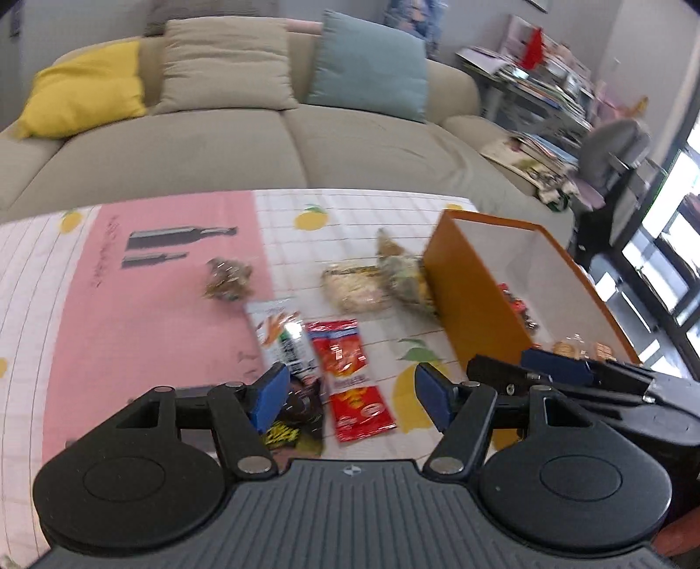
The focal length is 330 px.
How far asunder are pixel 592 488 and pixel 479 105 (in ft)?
5.54

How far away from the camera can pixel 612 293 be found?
5.460 ft

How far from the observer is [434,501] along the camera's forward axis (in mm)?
49

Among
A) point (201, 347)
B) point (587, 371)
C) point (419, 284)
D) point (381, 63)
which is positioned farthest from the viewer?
point (381, 63)

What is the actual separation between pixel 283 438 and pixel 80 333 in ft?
0.90

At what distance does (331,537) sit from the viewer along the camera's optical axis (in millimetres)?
42

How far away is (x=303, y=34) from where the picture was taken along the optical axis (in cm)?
92.3

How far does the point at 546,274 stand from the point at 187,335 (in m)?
0.53

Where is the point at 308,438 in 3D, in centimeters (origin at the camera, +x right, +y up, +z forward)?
(-3.6, -12.3, 25.3)

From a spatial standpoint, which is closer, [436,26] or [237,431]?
[237,431]

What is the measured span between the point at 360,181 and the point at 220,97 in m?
0.53

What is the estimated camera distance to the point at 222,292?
34.5 cm

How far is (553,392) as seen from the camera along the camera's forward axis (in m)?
0.09

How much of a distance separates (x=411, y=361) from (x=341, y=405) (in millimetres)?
106

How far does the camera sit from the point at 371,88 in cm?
98.1

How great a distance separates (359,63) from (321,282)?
94.5cm

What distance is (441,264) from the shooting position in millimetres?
419

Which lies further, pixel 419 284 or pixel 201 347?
pixel 419 284

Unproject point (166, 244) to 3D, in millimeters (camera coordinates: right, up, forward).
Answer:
(-265, 68, 408)

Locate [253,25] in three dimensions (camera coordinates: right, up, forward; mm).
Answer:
(-325, 887, 772)

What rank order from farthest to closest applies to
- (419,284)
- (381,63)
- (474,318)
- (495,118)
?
1. (495,118)
2. (381,63)
3. (419,284)
4. (474,318)

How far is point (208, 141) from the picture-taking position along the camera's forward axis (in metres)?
0.63

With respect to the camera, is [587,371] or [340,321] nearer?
[587,371]
